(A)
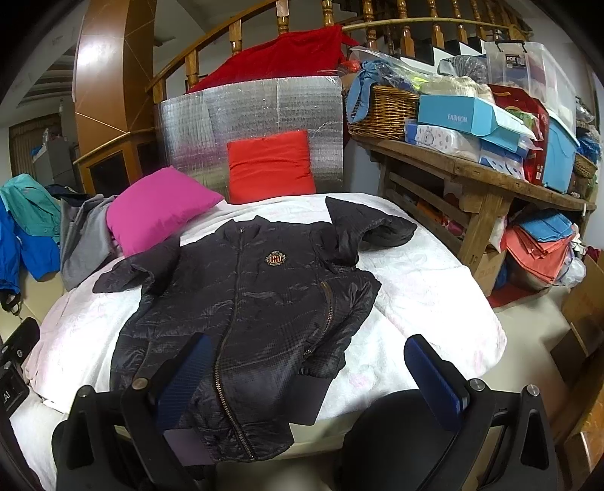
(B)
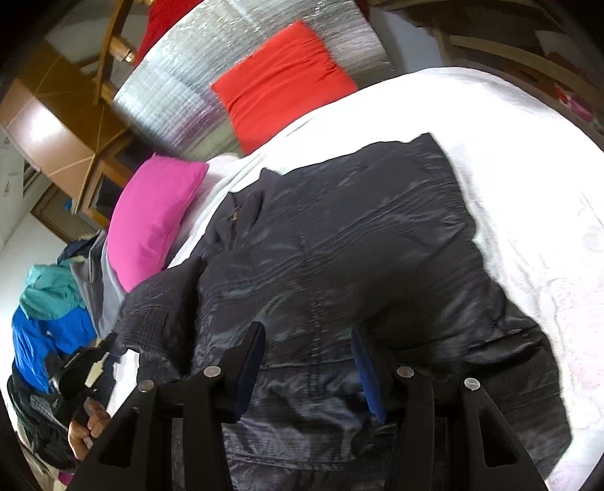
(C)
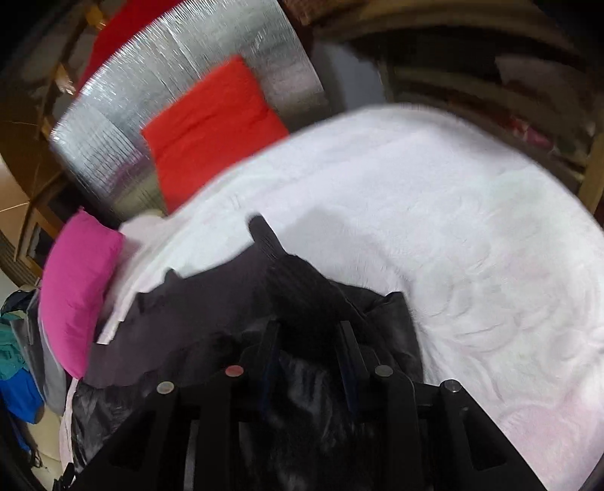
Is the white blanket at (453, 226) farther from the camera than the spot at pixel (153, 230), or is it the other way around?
That would be the spot at pixel (153, 230).

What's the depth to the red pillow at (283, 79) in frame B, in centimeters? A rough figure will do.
Maybe 52 centimeters.

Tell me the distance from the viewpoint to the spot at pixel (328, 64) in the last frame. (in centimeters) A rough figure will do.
Its depth is about 57 centimeters.

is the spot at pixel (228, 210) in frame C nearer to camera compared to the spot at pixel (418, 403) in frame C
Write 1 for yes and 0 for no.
0

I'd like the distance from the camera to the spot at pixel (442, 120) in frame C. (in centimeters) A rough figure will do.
I'd estimate 29 centimeters.

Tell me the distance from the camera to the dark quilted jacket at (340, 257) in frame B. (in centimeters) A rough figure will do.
The dark quilted jacket at (340, 257) in frame B sits about 17 centimeters away.

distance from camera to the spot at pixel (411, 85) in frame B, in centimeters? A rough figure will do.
The camera is 33 centimeters from the spot at pixel (411, 85) in frame B.

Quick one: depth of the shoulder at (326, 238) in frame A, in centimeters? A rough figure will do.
The shoulder at (326, 238) in frame A sits about 51 centimeters away.

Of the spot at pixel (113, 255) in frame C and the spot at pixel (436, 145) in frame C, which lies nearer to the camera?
The closer one is the spot at pixel (436, 145) in frame C.

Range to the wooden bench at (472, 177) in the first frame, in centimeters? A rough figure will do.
It's roughly 46 centimeters from the lens.

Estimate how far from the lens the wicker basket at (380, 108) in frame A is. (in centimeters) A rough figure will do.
Depth: 68 centimeters.

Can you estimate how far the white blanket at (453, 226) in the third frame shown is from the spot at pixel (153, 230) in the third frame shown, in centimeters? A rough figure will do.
Around 56 centimeters, point to point.

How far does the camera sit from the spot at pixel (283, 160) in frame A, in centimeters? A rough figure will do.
Looks like 102 centimeters.

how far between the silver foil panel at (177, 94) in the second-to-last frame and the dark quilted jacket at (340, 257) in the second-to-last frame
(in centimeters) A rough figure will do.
Around 95 centimeters, point to point.

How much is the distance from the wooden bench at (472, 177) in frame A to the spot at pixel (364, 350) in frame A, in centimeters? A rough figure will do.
Just about 51 centimeters.

